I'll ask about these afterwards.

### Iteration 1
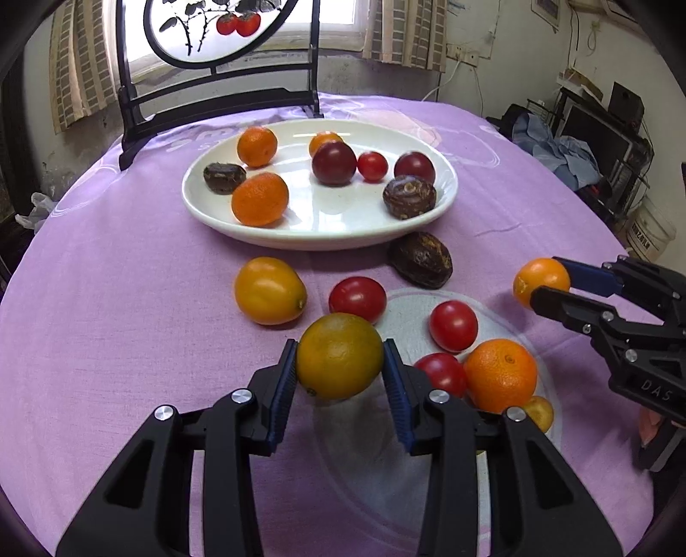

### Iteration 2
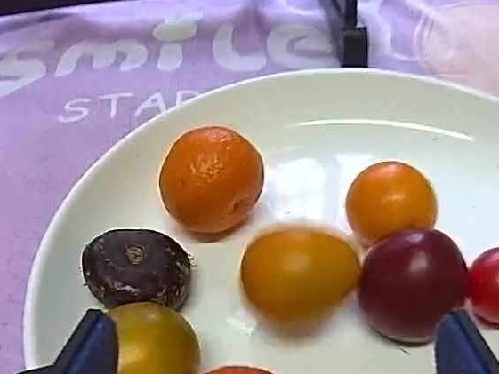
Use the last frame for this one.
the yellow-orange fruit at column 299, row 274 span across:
41 mm
